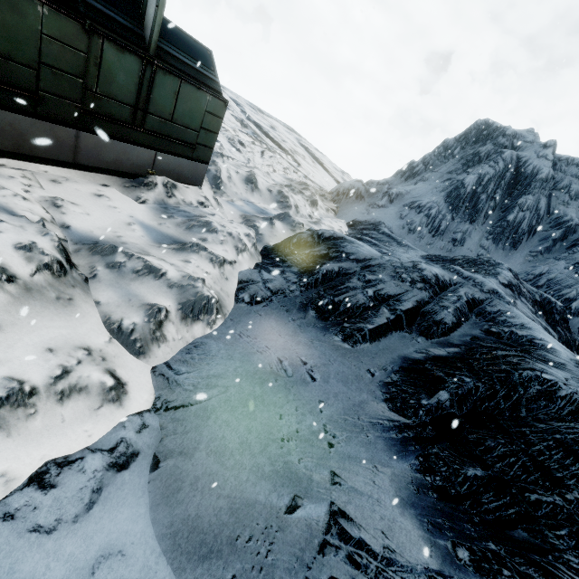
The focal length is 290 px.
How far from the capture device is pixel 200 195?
8922mm

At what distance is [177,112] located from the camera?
24.0 feet

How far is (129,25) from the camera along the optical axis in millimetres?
6059

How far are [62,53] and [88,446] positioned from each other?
648cm

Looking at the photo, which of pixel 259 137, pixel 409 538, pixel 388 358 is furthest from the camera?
pixel 259 137

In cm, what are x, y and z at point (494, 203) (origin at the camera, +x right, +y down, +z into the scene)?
(1299, -548, 1836)

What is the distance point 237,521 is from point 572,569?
133 inches

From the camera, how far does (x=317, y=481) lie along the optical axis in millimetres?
3514

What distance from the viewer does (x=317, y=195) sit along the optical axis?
19.6m

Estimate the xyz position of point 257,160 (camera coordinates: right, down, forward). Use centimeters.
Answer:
(-208, -836, 1878)

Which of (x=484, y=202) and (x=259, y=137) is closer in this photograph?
(x=484, y=202)

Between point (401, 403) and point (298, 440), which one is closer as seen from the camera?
point (298, 440)

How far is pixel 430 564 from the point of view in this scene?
2863 mm

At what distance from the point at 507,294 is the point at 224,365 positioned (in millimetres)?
9192

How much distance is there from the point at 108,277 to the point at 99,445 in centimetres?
255

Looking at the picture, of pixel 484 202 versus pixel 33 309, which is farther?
pixel 484 202

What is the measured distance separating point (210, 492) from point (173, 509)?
39 cm

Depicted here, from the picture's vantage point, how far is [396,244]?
15.7m

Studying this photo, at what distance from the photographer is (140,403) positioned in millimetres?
3762

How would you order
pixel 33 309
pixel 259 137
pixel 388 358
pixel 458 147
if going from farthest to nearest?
pixel 259 137, pixel 458 147, pixel 388 358, pixel 33 309

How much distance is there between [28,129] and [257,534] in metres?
7.50

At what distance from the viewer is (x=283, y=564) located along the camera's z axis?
278 centimetres

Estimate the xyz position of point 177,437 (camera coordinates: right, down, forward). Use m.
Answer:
(-1.39, 1.84, 3.61)
